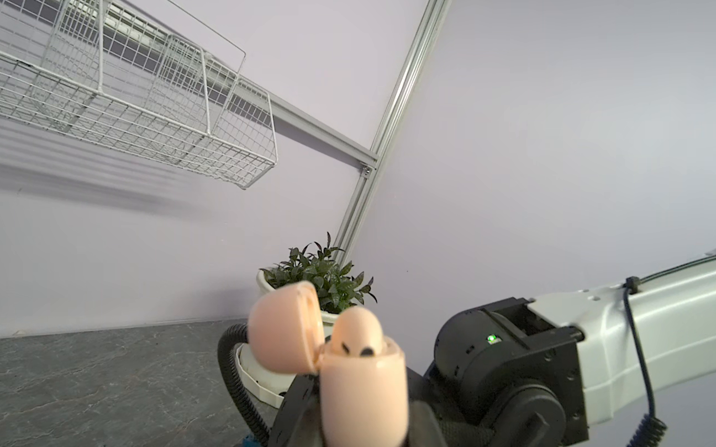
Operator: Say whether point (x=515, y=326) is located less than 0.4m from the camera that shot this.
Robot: yes
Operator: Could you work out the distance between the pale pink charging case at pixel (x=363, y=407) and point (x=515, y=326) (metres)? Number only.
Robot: 0.157
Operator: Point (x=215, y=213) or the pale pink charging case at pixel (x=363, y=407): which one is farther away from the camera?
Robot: point (x=215, y=213)
